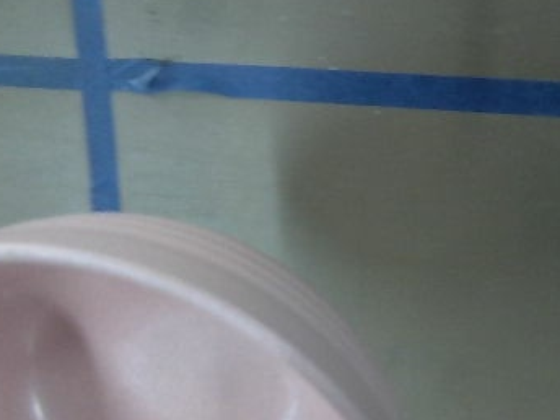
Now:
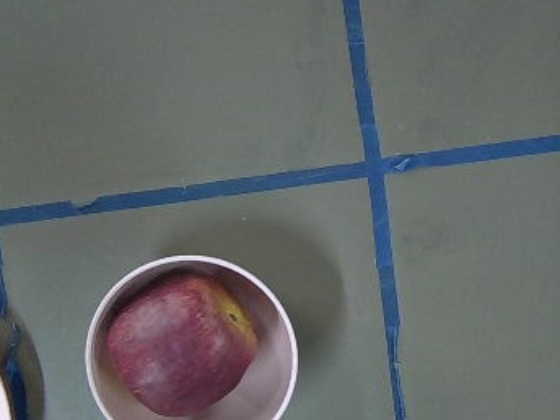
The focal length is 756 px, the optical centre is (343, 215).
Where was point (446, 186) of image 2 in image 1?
[228, 138]
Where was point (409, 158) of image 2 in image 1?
[159, 69]
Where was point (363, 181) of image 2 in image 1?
[74, 95]
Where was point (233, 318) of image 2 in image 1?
out of view
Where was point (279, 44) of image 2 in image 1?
out of view
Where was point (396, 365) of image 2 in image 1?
out of view
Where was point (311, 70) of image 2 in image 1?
out of view
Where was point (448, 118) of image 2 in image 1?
out of view
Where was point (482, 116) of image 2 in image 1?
[315, 8]
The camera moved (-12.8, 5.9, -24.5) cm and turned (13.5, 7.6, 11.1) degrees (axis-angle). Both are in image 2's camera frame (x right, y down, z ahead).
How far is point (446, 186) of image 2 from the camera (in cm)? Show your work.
Same point in image 1: (228, 138)
Lens distortion: small
Corrected for the turn = (228, 138) rotated by (-13.5, -7.6, -11.1) degrees = (126, 351)
Disparity in x = 126 - 446 = -320 px
Pixels from centre = 126 - 343 = -217 px
Depth = (focal length · move right - pixels from centre · move ahead) / disparity = (756 · (-12.8) - (-217) · (-24.5)) / (-320) = (-9676.8 - 5316.5) / (-320) = -14993.3 / (-320) = 46.9 cm
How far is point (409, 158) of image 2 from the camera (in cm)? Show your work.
Same point in image 1: (159, 69)
Lens distortion: small
Corrected for the turn = (159, 69) rotated by (-13.5, -7.6, -11.1) degrees = (43, 295)
Disparity in x = 43 - 409 = -366 px
Pixels from centre = 43 - 343 = -300 px
Depth = (focal length · move right - pixels from centre · move ahead) / disparity = (756 · (-12.8) - (-300) · (-24.5)) / (-366) = (-9676.8 - 7350) / (-366) = -17026.8 / (-366) = 46.5 cm
